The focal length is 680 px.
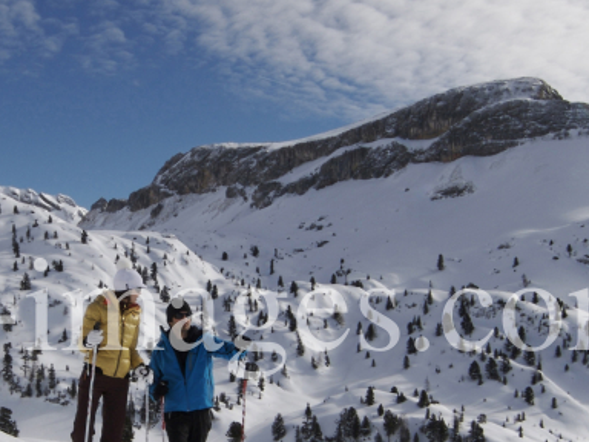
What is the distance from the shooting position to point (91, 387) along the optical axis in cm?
784

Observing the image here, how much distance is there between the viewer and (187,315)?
24.8 feet

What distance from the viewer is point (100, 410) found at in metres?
9.38

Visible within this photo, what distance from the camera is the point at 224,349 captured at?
7.79 metres
